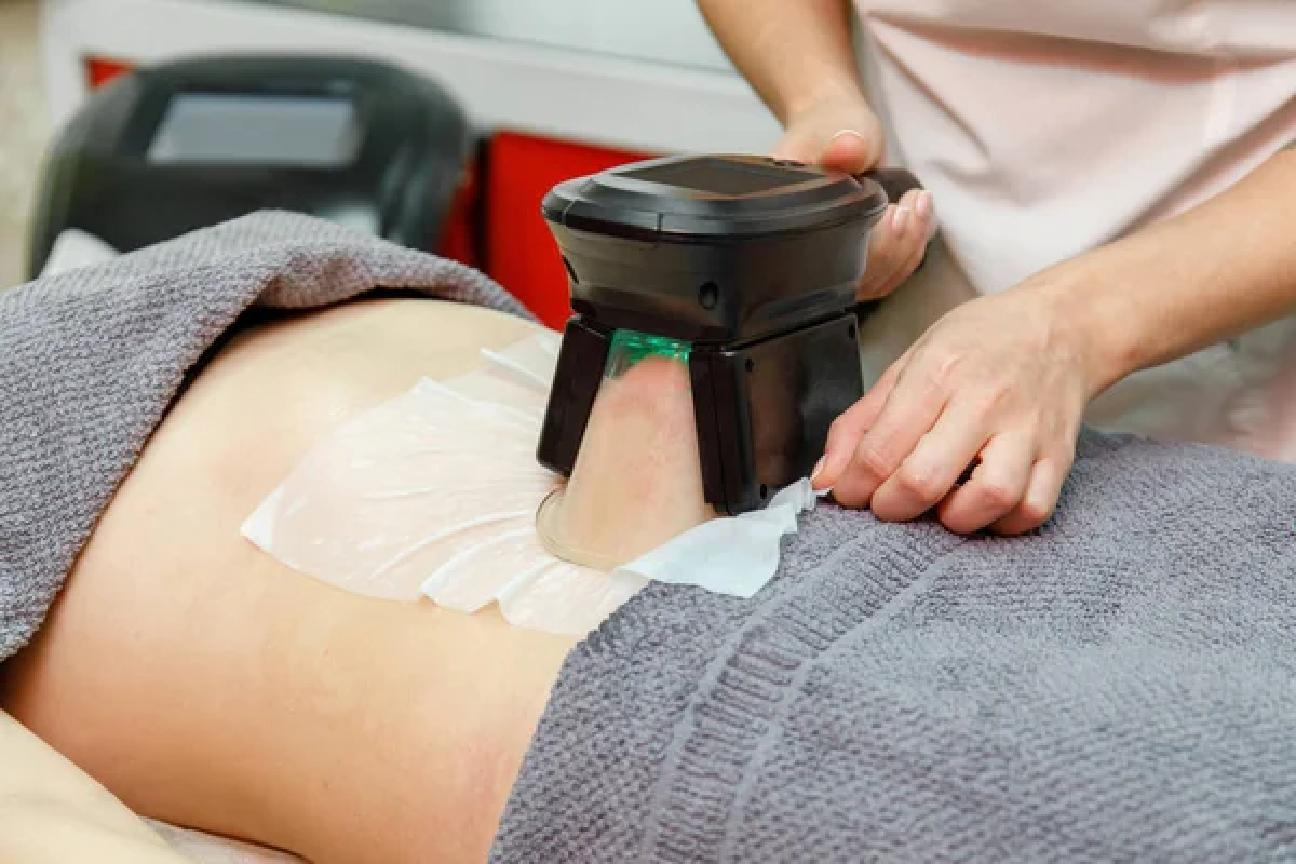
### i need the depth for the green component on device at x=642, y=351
~1.17 meters

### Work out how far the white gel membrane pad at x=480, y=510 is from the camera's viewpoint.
~1.23 meters

